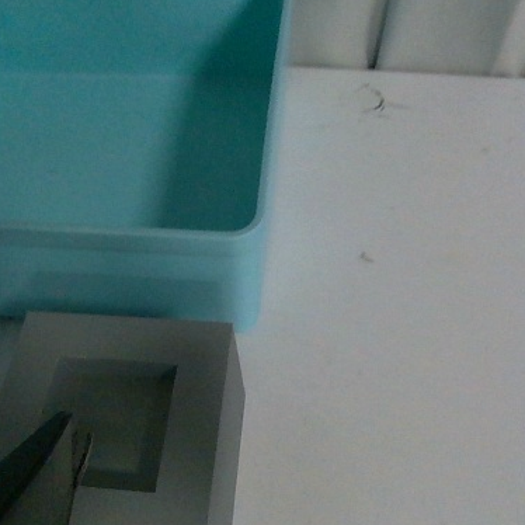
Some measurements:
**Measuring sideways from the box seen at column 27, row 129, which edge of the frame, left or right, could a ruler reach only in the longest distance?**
right

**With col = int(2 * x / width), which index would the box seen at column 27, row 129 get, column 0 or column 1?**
column 0

